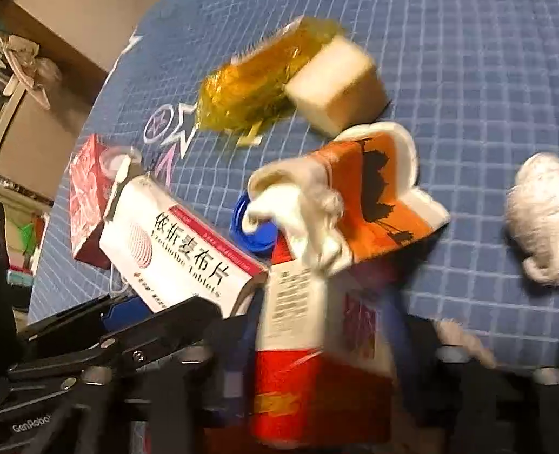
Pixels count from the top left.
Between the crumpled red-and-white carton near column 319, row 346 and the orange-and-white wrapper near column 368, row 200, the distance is 2.9 in.
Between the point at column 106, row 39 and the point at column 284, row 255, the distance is 59.1 in.
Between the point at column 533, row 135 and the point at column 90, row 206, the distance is 13.1 in.
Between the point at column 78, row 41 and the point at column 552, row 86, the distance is 58.6 in.
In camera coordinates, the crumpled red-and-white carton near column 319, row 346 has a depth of 3.4 in.
